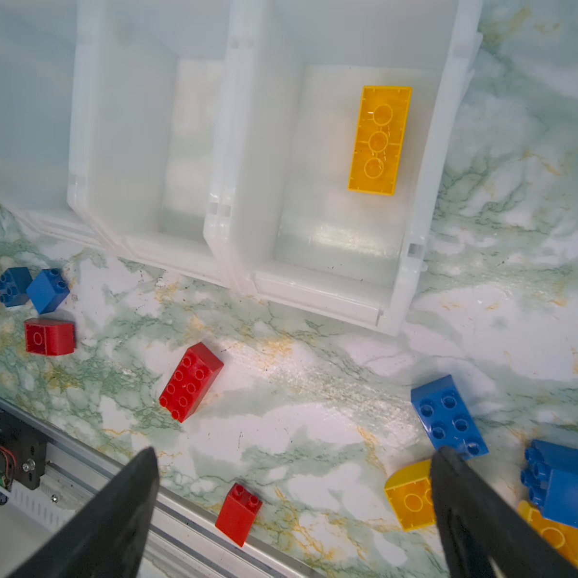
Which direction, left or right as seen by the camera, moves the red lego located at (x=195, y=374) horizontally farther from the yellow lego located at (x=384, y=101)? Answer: left
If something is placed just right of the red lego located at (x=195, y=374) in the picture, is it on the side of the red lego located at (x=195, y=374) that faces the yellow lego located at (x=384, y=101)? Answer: yes
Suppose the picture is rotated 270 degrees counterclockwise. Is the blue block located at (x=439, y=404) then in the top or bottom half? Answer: bottom
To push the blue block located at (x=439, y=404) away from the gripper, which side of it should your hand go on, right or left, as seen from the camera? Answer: left
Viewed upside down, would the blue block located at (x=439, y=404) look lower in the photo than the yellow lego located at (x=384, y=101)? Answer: no
